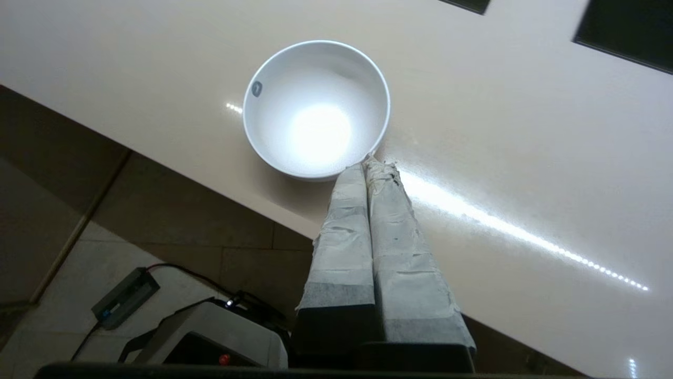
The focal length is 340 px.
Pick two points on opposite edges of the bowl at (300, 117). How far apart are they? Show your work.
True size: about 11.9 cm
Edge pixels: (253, 148), (378, 68)
Size in pixels = sqrt((378 - 253)^2 + (148 - 68)^2) = 148 px
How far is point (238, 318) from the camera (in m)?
0.975
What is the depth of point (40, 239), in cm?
117.2
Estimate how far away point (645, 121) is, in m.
0.317
